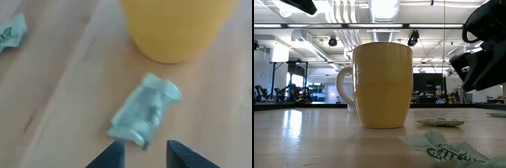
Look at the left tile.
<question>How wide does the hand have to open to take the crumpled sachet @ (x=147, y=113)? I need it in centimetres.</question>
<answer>I'd estimate 2.9 centimetres.</answer>
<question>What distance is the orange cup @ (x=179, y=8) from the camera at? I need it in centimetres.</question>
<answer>I'd say 14.6 centimetres.</answer>
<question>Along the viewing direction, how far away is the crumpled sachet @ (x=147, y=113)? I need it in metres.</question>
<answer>The crumpled sachet @ (x=147, y=113) sits about 0.170 metres away.</answer>
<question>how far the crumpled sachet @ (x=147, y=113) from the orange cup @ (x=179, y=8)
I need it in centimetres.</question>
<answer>roughly 6.7 centimetres</answer>
